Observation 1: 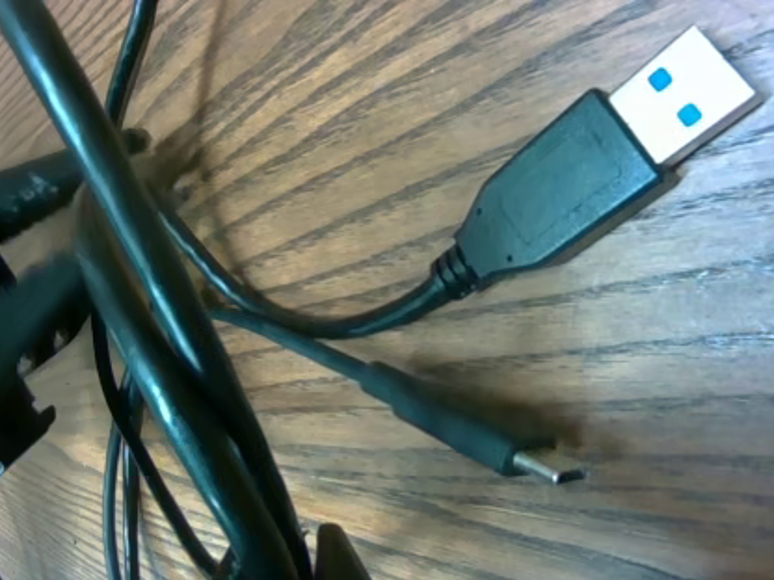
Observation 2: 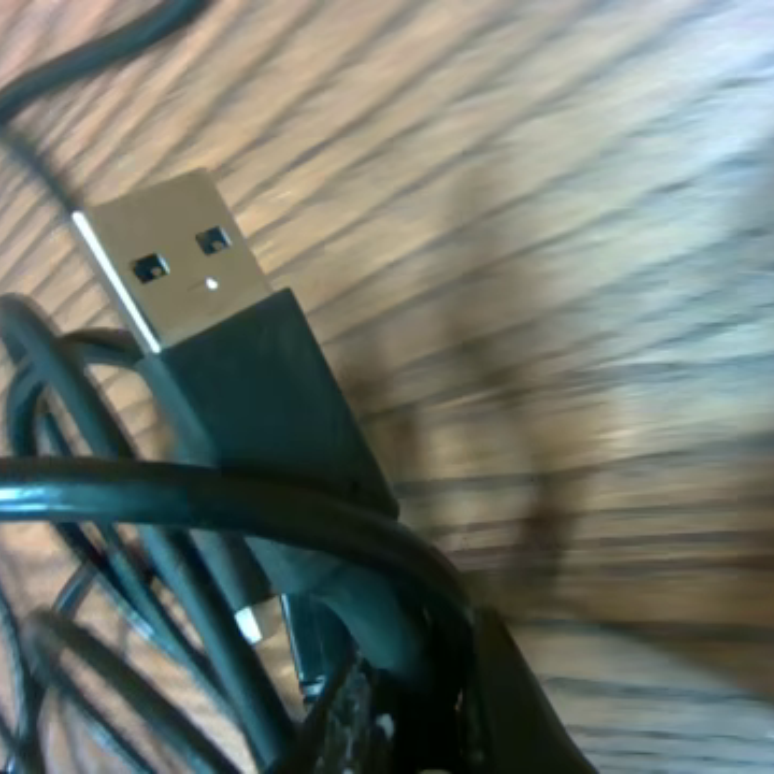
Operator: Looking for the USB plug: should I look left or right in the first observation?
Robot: Right
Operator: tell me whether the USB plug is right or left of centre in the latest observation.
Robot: Left
